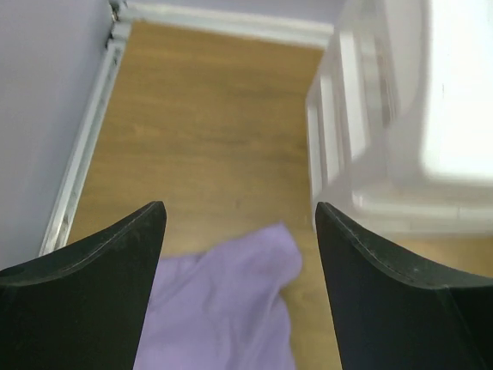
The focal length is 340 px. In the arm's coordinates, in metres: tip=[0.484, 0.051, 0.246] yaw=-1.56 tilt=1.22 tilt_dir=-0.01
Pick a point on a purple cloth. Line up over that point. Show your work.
Purple cloth: at (218, 316)
Going straight down, the gripper lands at: (238, 254)
Error right in the image ≈ -0.018 m
Error up in the image ≈ -0.057 m
Image right, in the arm's axes = (cos(yaw), sin(yaw)) = (cos(-1.56), sin(-1.56)) = (0.011, -1.000)
Image up, in the arm's axes = (-sin(yaw), cos(yaw)) = (1.000, 0.011)
Move = error right × image right + error up × image up = -0.018 × (0.011, -1.000) + (-0.057) × (1.000, 0.011) = (-0.057, 0.017) m
Goal = tip + move = (0.484, 0.051) + (-0.057, 0.017) = (0.427, 0.068) m
Length of the move = √((-0.057)² + 0.017²) = 0.059 m
Lined up to begin with (within 0.02 m)? 0.059 ≥ 0.02, so no
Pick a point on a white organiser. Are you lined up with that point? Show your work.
White organiser: at (416, 100)
Going straight down, the gripper lands at: (238, 254)
Error right in the image ≈ 0.083 m
Error up in the image ≈ 0.050 m
Image right, in the arm's axes = (cos(yaw), sin(yaw)) = (cos(-1.56), sin(-1.56)) = (0.011, -1.000)
Image up, in the arm's axes = (-sin(yaw), cos(yaw)) = (1.000, 0.011)
Move = error right × image right + error up × image up = 0.083 × (0.011, -1.000) + 0.050 × (1.000, 0.011) = (0.051, -0.082) m
Goal = tip + move = (0.484, 0.051) + (0.051, -0.082) = (0.535, -0.031) m
Length of the move = √(0.051² + (-0.082)²) = 0.097 m
Lined up (within 0.02 m)? 0.097 ≥ 0.02, so no
